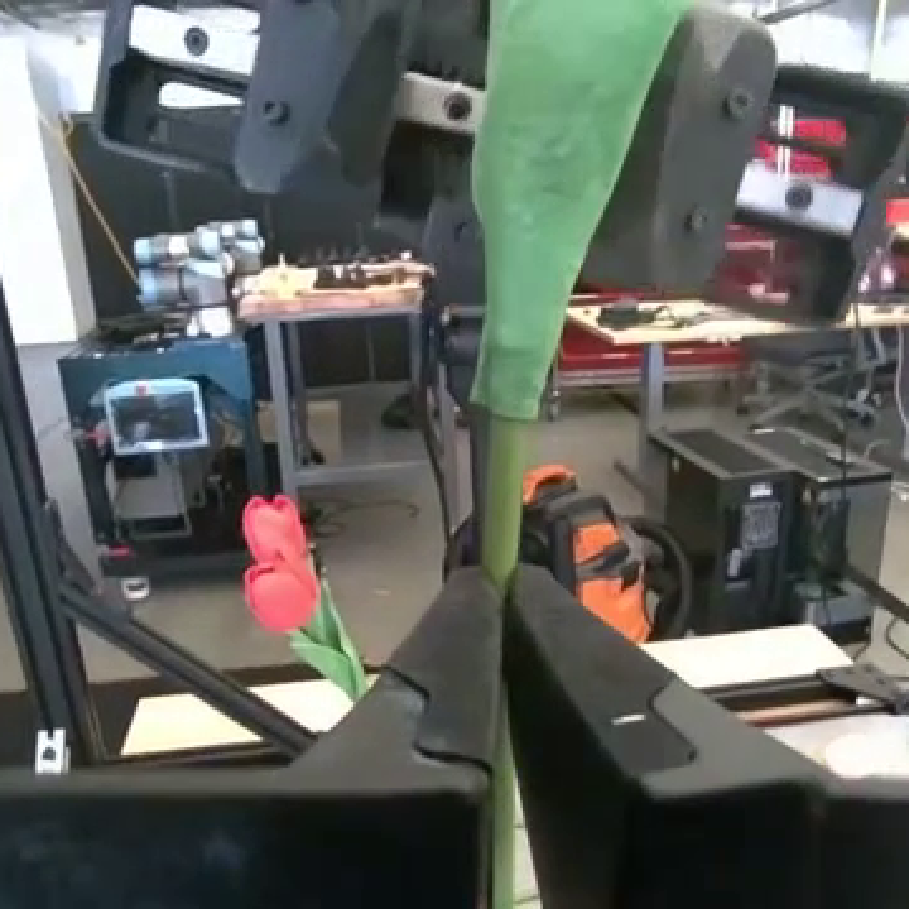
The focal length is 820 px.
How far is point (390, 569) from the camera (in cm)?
280.1
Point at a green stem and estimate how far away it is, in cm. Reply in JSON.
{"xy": [508, 430], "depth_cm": 10.3}
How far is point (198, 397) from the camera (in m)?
2.504
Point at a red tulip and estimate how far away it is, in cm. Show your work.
Pixel: (279, 582)
Opposite edges: (276, 560), (288, 633)
Apparent size = sqrt((288 - 276)^2 + (633 - 560)^2) = 74 px
Actual size: about 4.0 cm
Distance = focal length * actual size / apparent size = 820 * 4.0 / 74 = 44.3 cm
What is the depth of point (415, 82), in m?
0.180
